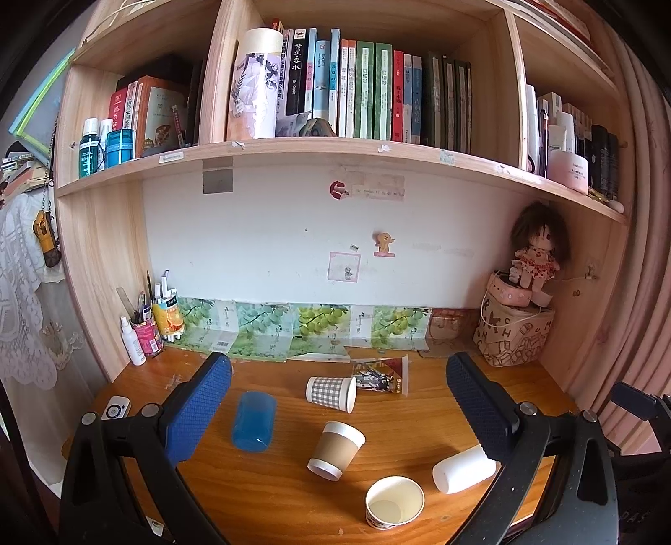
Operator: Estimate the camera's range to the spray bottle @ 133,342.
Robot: about 468 millimetres
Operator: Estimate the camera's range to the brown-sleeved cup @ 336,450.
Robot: about 318 millimetres
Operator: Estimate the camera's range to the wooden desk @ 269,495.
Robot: about 276 millimetres
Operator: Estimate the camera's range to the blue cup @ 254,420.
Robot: about 359 millimetres
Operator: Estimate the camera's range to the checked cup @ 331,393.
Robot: about 432 millimetres
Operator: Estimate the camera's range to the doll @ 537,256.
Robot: about 495 millimetres
